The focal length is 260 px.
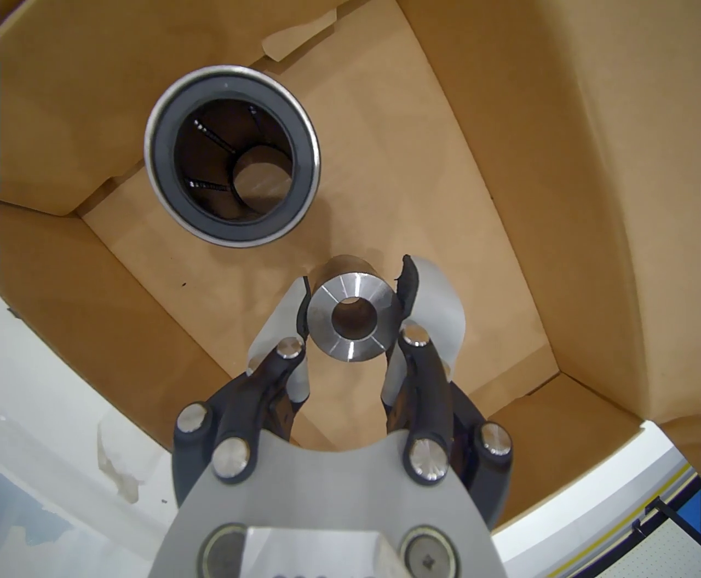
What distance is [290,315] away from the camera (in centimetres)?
10.2

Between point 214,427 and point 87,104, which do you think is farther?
point 87,104

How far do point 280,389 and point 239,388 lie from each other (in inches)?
0.48

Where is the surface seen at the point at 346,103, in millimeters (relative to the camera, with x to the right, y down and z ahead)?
(2, -89, 130)

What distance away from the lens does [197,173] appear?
0.298ft

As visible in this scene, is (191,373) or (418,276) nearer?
(418,276)

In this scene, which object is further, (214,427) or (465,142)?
(465,142)

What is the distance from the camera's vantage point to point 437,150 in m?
0.14

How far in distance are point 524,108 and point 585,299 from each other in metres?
0.10

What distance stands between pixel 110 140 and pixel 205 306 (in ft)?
0.30

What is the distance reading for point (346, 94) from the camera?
0.13 metres

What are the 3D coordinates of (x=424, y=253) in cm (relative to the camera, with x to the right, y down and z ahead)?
(4.9, -1.5, 15.9)

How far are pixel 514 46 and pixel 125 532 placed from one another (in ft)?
1.36

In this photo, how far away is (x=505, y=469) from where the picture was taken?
5.9 cm

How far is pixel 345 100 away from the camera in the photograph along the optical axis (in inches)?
5.11

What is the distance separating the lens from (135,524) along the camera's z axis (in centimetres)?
20.1

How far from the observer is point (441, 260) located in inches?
6.34
